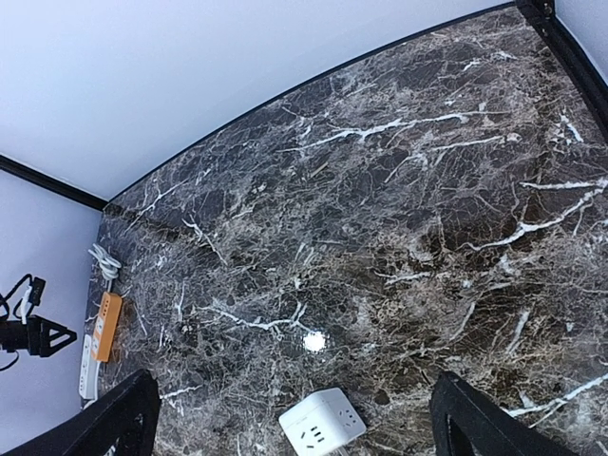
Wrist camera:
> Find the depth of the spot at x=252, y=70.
Approx. 51.0 cm
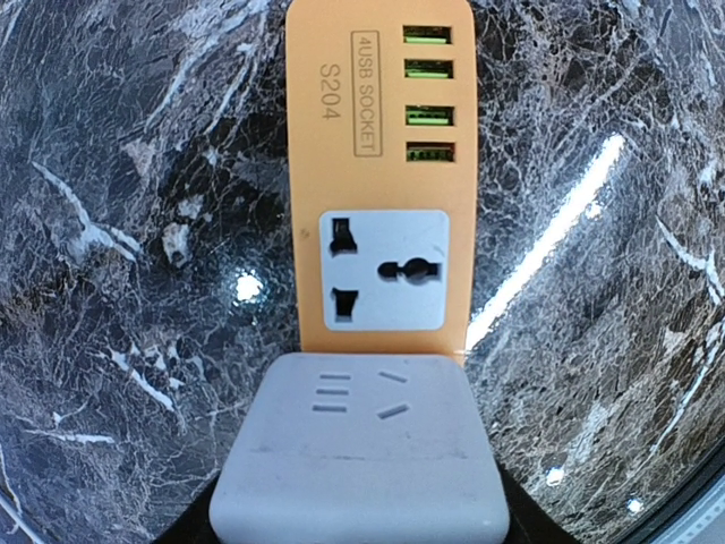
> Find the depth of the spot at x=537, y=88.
Approx. 11.4 cm
